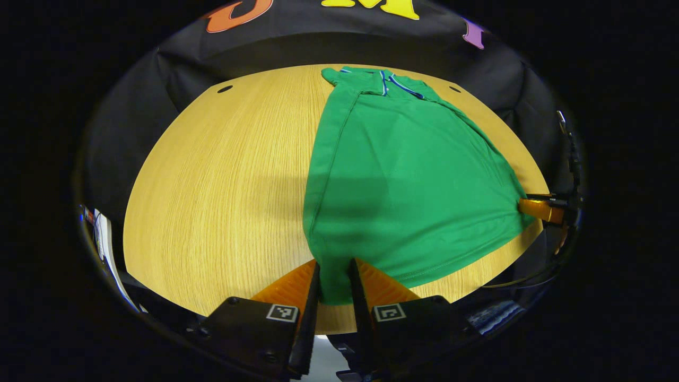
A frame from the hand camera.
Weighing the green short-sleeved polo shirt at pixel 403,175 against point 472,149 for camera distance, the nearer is the green short-sleeved polo shirt at pixel 403,175.
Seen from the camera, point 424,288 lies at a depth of 121 millimeters.
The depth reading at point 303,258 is 134 millimeters.
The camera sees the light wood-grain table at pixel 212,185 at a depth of 165 millimeters.
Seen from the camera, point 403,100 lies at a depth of 270 millimeters.
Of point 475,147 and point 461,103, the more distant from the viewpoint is point 461,103.
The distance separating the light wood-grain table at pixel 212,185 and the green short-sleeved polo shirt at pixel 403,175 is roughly 227 millimeters.
